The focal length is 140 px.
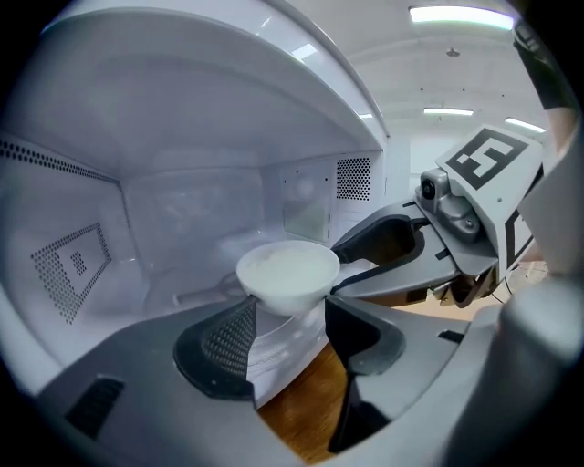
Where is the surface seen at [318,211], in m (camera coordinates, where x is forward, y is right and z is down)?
(0.224, 0.046, -0.034)

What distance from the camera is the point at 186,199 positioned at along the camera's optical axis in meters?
0.222

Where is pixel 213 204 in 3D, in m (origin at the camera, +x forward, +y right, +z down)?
(0.262, -0.162, -0.057)

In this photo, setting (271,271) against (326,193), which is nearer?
(271,271)

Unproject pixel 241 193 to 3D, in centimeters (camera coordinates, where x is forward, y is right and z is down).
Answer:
(29.8, -11.3, -8.7)

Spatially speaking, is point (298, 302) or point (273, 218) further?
point (273, 218)

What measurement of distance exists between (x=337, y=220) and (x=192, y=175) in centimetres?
27.1

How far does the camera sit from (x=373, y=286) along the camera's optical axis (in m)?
0.089

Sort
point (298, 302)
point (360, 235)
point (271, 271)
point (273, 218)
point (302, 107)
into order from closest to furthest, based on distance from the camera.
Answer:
point (302, 107), point (298, 302), point (271, 271), point (360, 235), point (273, 218)

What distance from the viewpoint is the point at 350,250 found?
0.148 m

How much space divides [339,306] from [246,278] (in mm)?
70

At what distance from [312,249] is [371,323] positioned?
85 mm

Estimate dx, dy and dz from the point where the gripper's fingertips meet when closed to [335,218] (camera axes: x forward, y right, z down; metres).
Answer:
(0.096, 0.060, -0.074)

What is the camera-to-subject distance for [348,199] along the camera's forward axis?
18.5cm

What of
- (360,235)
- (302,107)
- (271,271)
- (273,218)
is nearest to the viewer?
(302,107)

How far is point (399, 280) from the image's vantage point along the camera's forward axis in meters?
0.079

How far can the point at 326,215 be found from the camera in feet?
0.709

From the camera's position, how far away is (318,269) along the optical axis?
11.2cm

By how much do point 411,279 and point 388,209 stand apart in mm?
88

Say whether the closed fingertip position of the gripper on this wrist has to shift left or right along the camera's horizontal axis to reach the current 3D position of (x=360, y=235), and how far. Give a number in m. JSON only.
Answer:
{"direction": "right", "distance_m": 0.068}

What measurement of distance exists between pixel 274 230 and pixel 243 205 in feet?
0.307

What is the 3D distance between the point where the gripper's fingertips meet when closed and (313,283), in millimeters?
20

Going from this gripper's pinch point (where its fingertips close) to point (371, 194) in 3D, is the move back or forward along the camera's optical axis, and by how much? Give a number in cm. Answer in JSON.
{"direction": "forward", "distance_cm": 5.1}

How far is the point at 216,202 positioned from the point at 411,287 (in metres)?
0.324

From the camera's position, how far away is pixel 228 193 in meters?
0.279

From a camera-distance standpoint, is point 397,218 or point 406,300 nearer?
point 406,300

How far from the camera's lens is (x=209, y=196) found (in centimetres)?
25.2
